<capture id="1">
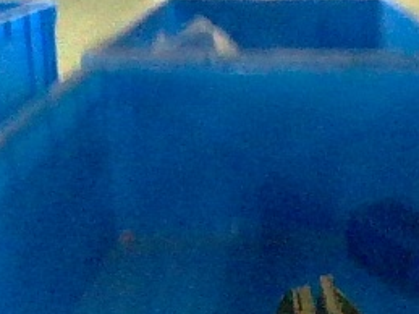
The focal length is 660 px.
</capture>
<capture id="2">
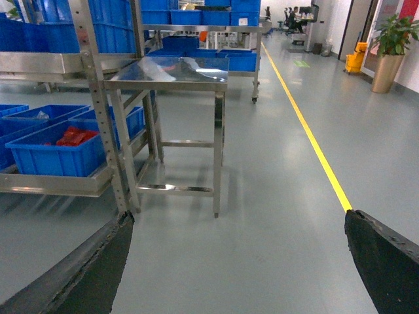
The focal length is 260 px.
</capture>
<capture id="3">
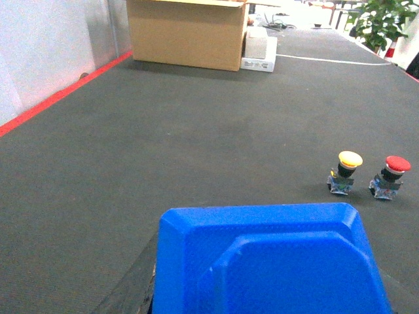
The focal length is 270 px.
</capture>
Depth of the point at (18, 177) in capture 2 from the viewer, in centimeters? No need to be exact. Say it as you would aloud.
one hundred twenty-five centimetres

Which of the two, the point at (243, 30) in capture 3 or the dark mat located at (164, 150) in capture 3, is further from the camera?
the point at (243, 30) in capture 3

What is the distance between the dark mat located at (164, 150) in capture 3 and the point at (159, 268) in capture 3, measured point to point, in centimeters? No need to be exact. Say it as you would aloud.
fifty-five centimetres

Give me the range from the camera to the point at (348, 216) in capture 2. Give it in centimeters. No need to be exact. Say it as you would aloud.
ten centimetres

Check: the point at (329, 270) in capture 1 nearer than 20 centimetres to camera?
nope

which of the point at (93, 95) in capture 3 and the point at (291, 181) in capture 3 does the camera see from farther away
the point at (93, 95) in capture 3

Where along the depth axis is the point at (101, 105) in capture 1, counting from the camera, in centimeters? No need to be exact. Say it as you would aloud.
fifty-four centimetres

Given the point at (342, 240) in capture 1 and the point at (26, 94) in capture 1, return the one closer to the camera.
the point at (342, 240) in capture 1

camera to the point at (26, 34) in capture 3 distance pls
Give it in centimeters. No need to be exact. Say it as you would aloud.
seventy-one centimetres

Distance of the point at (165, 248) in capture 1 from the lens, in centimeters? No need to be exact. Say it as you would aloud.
fifty-seven centimetres

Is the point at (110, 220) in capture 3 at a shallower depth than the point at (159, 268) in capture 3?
nope

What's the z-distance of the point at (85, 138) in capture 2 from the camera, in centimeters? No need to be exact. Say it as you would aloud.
one hundred fifty-one centimetres

